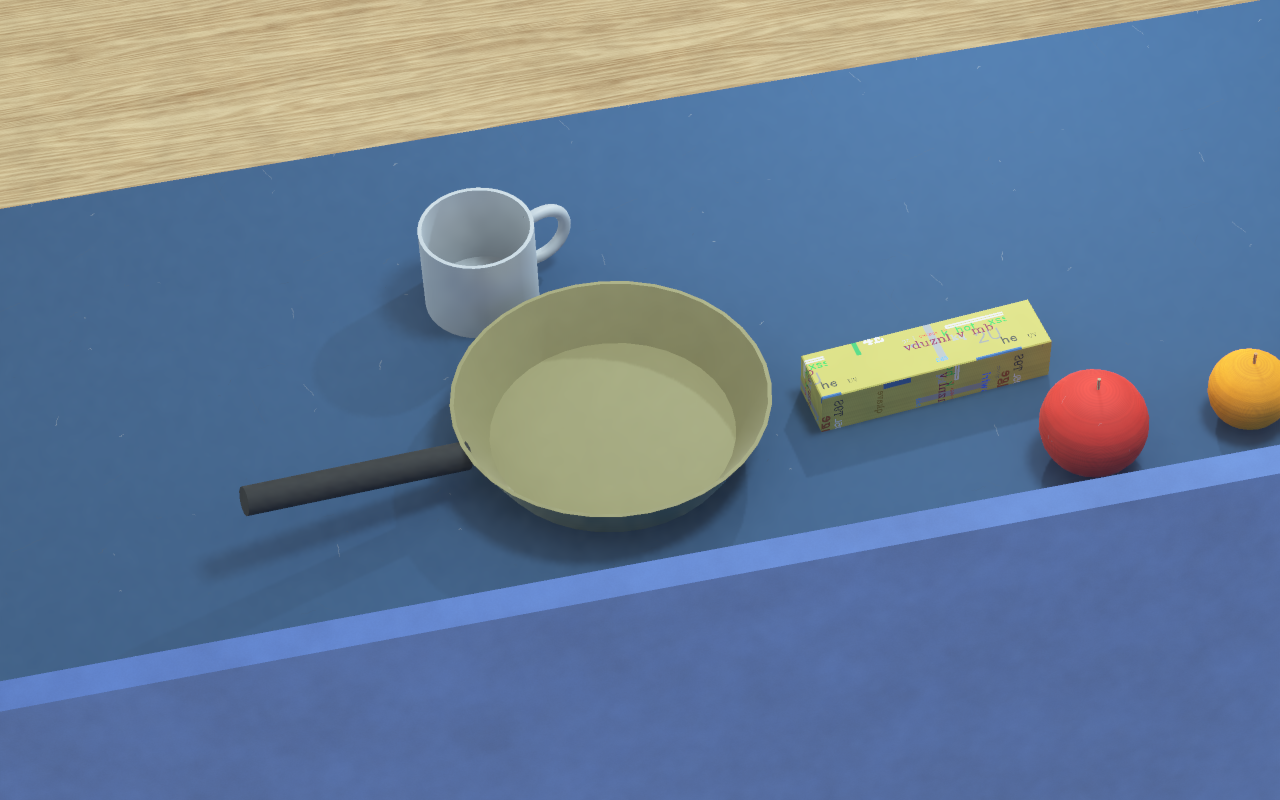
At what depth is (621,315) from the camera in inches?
90.83

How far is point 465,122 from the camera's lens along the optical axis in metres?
3.519

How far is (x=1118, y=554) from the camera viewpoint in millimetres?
1663

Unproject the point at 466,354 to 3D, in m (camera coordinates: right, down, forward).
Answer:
(-0.131, -0.034, 2.253)

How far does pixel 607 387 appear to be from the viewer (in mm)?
2282

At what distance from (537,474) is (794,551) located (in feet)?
2.073

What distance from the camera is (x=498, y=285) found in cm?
228.9

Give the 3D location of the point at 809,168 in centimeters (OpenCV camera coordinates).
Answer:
(13.9, -19.0, 244.8)

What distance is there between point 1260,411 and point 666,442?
0.440 metres

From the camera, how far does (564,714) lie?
5.447 ft

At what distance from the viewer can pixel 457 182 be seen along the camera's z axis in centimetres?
244.9

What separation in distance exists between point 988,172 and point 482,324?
0.443 metres

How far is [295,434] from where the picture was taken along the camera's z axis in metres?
2.264

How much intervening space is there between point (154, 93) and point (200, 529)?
1467 millimetres

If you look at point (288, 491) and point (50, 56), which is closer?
point (288, 491)

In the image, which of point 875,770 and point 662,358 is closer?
point 875,770

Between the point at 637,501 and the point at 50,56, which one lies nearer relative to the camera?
the point at 637,501
